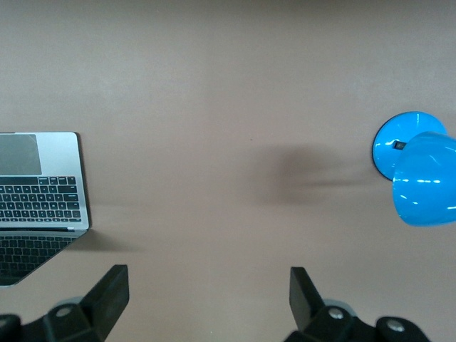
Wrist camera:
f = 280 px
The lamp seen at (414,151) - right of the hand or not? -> yes
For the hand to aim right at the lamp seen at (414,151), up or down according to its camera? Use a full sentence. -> To aim directly at the lamp seen at (414,151), the end effector must shift, in its own camera frame, up.
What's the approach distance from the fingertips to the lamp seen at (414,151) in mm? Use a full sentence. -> For the fingertips to be even with the lamp seen at (414,151), the arm must advance 161 mm.
